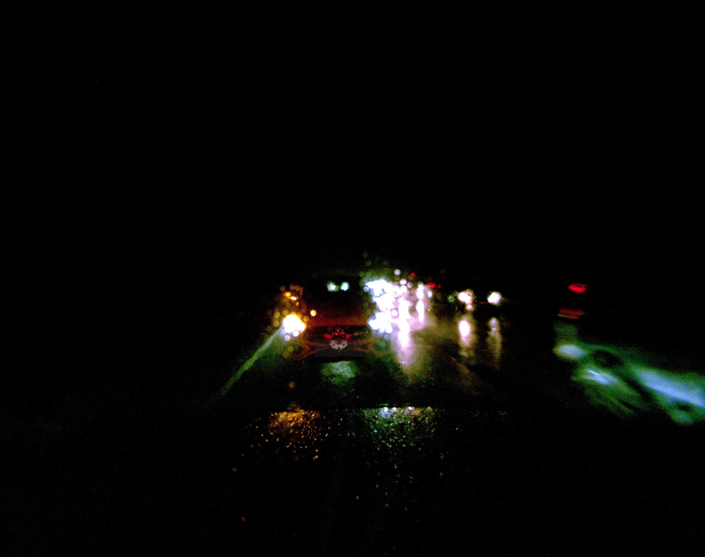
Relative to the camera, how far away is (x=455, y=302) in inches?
455

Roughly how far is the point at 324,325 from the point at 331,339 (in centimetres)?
27

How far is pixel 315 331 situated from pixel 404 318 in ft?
16.2

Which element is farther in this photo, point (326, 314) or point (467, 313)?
point (467, 313)

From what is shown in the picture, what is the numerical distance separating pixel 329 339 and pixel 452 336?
4.23 metres

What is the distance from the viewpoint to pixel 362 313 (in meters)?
4.47

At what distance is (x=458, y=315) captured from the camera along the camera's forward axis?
36.1 feet

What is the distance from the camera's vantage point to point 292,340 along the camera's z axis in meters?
4.04

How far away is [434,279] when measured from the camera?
66.6 m

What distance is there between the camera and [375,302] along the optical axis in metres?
4.61

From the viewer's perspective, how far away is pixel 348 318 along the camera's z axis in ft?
13.7

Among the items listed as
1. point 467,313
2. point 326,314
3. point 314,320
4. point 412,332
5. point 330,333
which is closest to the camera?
point 330,333

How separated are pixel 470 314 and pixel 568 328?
879cm

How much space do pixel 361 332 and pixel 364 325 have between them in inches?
7.5

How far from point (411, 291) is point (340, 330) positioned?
17.6 meters

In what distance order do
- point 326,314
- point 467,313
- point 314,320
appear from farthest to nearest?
point 467,313 → point 326,314 → point 314,320

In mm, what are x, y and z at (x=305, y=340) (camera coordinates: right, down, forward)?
(-738, 890, 3733)

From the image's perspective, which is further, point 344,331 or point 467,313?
point 467,313

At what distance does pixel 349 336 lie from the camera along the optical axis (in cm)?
375

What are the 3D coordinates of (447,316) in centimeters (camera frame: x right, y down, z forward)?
(406, 151, 1070)

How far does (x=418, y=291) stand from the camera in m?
20.6

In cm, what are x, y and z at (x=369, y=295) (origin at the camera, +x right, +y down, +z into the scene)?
(33, 30, 538)

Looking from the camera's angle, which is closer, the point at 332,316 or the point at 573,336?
the point at 573,336
